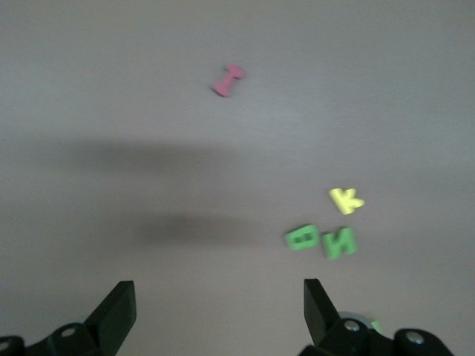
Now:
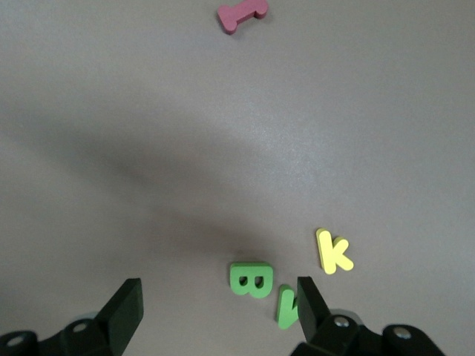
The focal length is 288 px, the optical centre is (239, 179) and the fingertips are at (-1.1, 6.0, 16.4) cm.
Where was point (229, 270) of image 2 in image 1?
[284, 238]
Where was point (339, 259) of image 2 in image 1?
[352, 201]
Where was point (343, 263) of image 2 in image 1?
[356, 203]
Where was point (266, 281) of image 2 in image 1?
[313, 234]
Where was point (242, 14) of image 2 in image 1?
[227, 82]
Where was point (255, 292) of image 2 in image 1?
[308, 243]
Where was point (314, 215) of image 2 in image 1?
[323, 182]
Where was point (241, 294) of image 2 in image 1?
[299, 249]
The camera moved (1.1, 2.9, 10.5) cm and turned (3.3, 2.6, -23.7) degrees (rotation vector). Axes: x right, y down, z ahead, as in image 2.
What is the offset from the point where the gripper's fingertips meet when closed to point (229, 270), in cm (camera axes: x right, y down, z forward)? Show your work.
In image 1: (284, 238)
Lens distortion: small, but there's too little parallax to triangulate reliably
Estimated depth ~ 21.3 cm
Right of the camera = (x - centre x) * depth / focal length = (229 - 239) * 21.3 / 288 = -0.7 cm
Down from the camera = (y - centre y) * depth / focal length = (270 - 179) * 21.3 / 288 = 6.7 cm
Offset = (right, down, depth) - fingertips = (-0.7, 6.7, 21.3) - (-1.1, 6.0, 16.4) = (0.4, 0.7, 4.9) cm
If I closed now, would that point be between the fingertips? no
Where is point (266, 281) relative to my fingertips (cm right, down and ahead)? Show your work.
In image 1: (313, 234)
Lens distortion: small
Without the rotation = (313, 234) rotated by (-3.3, -2.6, 23.7) degrees = (269, 273)
Disparity in y = 273 - 281 = -8 px, too small to triangulate
Estimated depth ~ 20.9 cm
Right of the camera = (x - centre x) * depth / focal length = (266 - 239) * 20.9 / 288 = 2.0 cm
Down from the camera = (y - centre y) * depth / focal length = (281 - 179) * 20.9 / 288 = 7.4 cm
Offset = (right, down, depth) - fingertips = (2.0, 7.4, 20.9) - (-1.1, 6.0, 16.4) = (3.1, 1.4, 4.5) cm
If I closed now, would that point be between the fingertips? no
